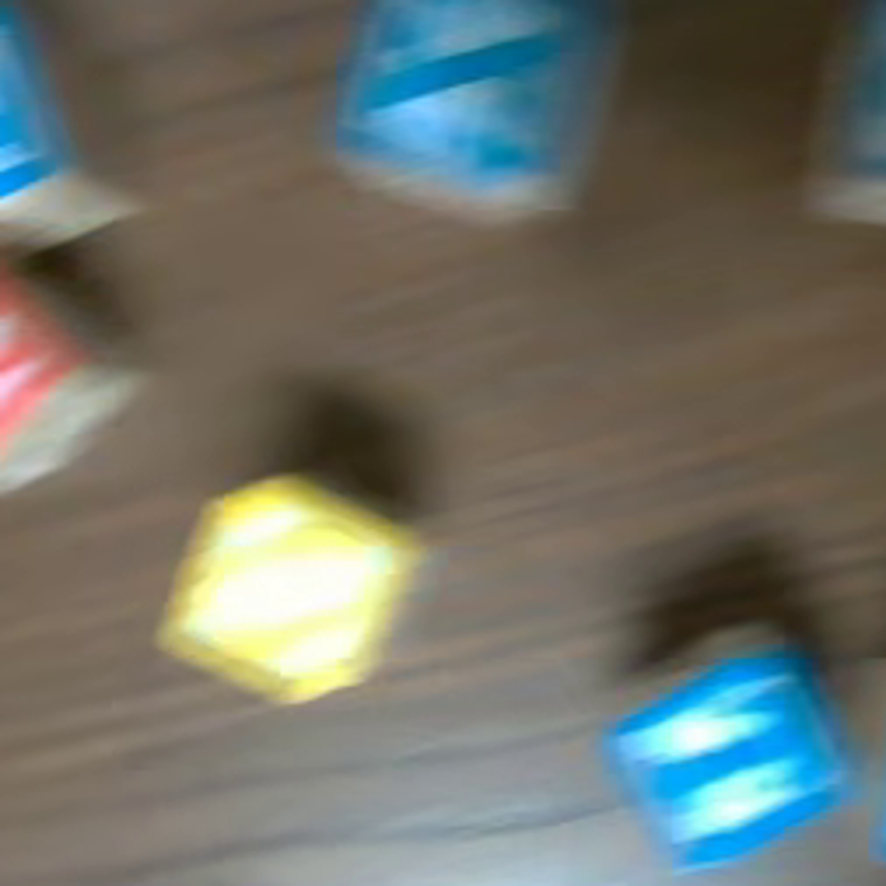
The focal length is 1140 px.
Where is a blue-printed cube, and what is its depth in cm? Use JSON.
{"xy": [485, 57], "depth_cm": 18.1}
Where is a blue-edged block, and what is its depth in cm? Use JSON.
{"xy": [726, 754], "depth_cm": 19.4}
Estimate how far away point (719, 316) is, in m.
0.21
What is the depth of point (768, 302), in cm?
21.2
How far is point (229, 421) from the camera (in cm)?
22.4
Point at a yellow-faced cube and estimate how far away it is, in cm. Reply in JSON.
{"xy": [299, 562], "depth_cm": 19.6}
